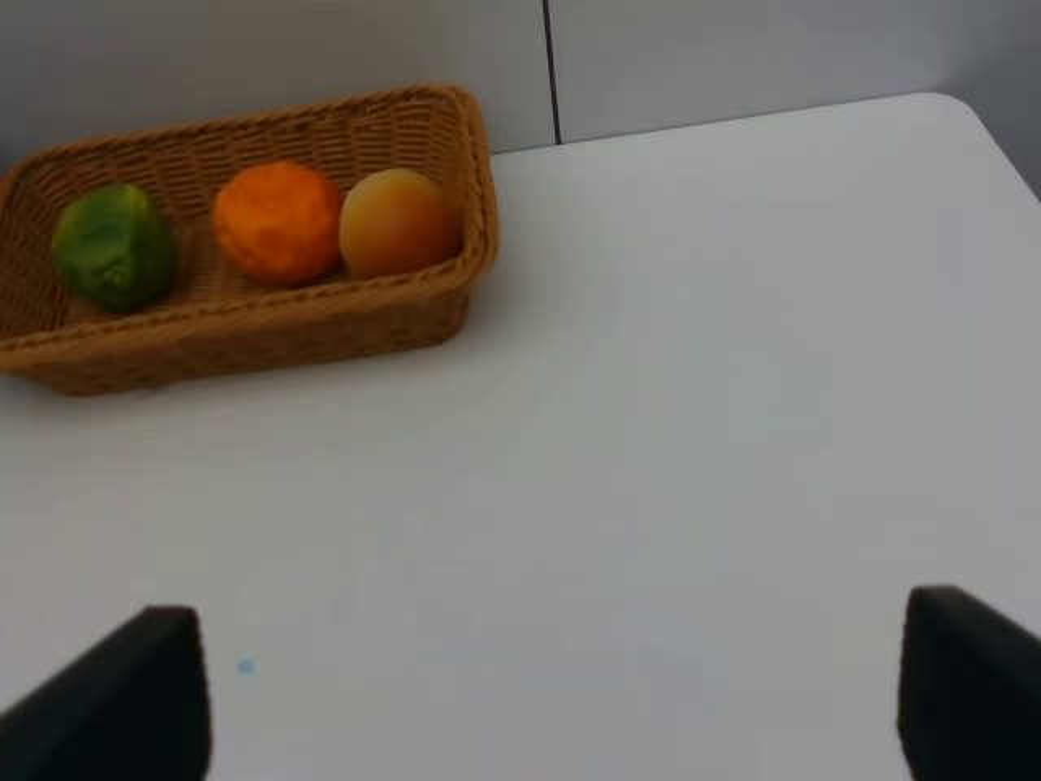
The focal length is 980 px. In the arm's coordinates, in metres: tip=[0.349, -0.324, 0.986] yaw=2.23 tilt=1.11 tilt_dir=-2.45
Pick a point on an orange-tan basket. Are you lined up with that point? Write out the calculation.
Orange-tan basket: pixel (244, 349)
Where the gripper would land if lowered straight down: below the image
Gap right in the image ≈ -0.172 m
Gap up in the image ≈ 0.313 m
Image right, in the arm's axes = (cos(yaw), sin(yaw)) = (cos(2.23), sin(2.23)) = (-0.612, 0.790)
Image up, in the arm's axes = (-sin(yaw), cos(yaw)) = (-0.790, -0.612)
Move = gap right * image right + gap up * image up = -0.172 * (-0.612, 0.790) + 0.313 * (-0.790, -0.612) = (-0.142, -0.327) m
Goal = tip + move = (0.349, -0.324) + (-0.142, -0.327) = (0.207, -0.651) m
Distance to move = sqrt((-0.142)^2 + (-0.327)^2) = 0.357 m
Lined up (within 0.02 m)? 0.357 >= 0.02, so no
